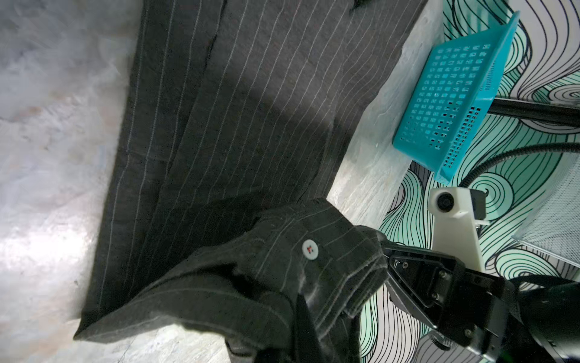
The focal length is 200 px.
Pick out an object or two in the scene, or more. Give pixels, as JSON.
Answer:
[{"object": "small pale round button", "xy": [310, 250]}]

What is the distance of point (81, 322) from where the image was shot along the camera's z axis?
5.60 inches

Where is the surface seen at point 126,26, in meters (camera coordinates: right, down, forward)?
(-0.084, -0.079, 0.107)

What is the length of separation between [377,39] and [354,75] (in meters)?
0.039

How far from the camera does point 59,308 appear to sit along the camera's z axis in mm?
132

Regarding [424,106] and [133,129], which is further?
[424,106]

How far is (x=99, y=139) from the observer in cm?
11.6

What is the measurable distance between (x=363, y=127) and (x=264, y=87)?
225 millimetres

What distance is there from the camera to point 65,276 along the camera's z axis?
12.8 cm

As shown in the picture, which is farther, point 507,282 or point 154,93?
point 507,282

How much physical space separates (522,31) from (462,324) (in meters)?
0.510

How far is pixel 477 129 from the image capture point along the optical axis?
57.8 centimetres

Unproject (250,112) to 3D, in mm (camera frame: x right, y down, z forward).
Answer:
(-28, -54, 161)

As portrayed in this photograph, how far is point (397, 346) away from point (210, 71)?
878 millimetres

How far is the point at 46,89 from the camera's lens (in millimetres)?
97

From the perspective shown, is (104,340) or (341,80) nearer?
(104,340)

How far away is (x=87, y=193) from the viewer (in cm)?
12.0

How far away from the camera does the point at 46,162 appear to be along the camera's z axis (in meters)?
0.105
